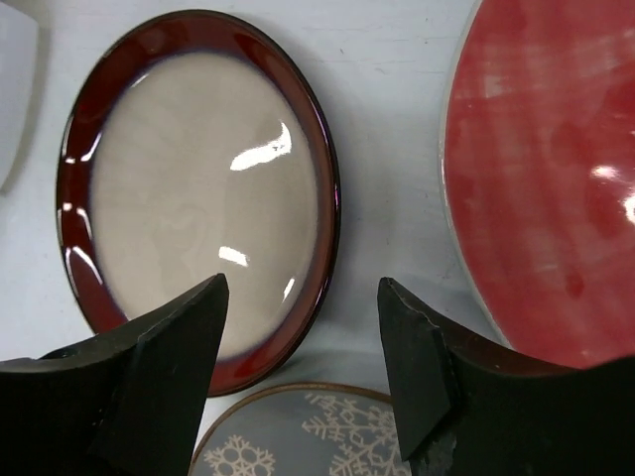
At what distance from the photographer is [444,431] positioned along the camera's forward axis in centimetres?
7.4

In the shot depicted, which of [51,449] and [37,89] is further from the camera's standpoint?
[37,89]

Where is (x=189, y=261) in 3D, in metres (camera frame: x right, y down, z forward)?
(-0.077, 0.010, 0.232)

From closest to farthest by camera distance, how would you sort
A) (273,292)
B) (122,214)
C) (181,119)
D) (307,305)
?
1. (307,305)
2. (273,292)
3. (181,119)
4. (122,214)

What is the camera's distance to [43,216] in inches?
11.78

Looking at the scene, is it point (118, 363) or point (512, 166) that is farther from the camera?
point (512, 166)

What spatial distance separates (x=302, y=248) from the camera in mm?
196

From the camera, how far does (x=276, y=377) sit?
0.208m

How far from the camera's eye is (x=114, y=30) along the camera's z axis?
0.249m

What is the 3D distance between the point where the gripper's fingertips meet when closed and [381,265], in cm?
4.6

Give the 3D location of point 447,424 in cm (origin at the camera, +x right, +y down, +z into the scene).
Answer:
(2.4, 3.3, 7.1)

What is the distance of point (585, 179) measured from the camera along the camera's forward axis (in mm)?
130

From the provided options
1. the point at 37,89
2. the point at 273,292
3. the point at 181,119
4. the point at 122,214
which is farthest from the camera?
the point at 37,89

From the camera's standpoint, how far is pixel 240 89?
20.7cm

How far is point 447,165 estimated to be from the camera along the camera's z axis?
0.136 meters

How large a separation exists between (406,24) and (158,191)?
0.168 metres

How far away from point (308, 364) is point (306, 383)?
0.85 inches

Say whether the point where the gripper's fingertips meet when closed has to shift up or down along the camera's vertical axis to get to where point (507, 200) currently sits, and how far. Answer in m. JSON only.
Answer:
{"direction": "up", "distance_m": 0.032}

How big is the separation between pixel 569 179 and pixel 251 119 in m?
0.148

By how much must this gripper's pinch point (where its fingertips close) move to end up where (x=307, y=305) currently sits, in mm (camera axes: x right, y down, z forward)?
(1, 12, 29)

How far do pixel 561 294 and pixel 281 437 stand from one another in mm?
143

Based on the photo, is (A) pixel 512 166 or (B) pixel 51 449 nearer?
(B) pixel 51 449

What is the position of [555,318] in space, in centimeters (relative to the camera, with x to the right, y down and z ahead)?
(8.0, 2.5, 13.0)

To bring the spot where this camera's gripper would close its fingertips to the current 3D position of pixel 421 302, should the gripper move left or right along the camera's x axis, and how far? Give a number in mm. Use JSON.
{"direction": "right", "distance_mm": 37}

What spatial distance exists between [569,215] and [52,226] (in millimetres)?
332

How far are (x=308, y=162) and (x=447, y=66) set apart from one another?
0.074m

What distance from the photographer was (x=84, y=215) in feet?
0.833
